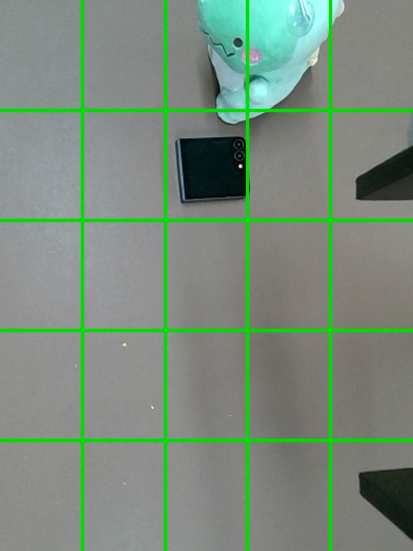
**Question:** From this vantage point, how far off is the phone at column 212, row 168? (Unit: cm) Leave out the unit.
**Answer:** 54.8

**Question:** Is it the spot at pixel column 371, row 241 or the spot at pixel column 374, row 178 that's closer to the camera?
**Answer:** spot at pixel column 374, row 178

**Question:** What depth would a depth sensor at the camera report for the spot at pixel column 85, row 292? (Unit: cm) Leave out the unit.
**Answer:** 52.9

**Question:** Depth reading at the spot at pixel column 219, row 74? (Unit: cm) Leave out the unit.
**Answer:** 49.3

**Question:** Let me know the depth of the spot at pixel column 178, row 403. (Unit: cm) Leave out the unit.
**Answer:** 54.8

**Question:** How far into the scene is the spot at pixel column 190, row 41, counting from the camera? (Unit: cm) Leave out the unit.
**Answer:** 55.2

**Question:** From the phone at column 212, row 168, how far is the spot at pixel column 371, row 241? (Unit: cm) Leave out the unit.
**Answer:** 22.6

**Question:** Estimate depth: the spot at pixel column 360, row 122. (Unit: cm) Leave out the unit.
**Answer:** 59.3

